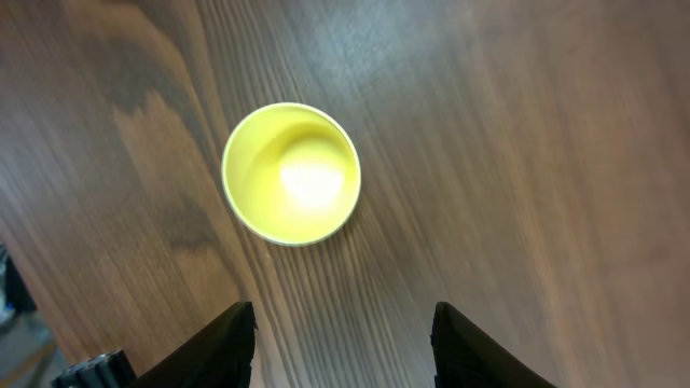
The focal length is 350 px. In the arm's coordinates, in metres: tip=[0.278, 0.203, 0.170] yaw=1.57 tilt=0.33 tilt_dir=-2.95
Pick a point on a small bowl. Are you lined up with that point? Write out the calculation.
Small bowl: at (291, 161)
Going straight down, the gripper lands at: (359, 206)
Gap right in the picture ~ -0.054 m
Gap up in the picture ~ 0.035 m
Picture right, in the arm's axes = (cos(yaw), sin(yaw)) = (cos(1.57), sin(1.57)) = (0.001, 1.000)
Picture up, in the arm's axes = (-sin(yaw), cos(yaw)) = (-1.000, 0.001)
Move = gap right * picture right + gap up * picture up = -0.054 * (0.001, 1.000) + 0.035 * (-1.000, 0.001) = (-0.035, -0.054) m
Goal = tip + move = (0.278, 0.203) + (-0.035, -0.054) = (0.243, 0.149) m
Distance to move = sqrt((-0.035)**2 + (-0.054)**2) = 0.064 m
Lined up (within 0.02 m)? 0.064 >= 0.02, so no
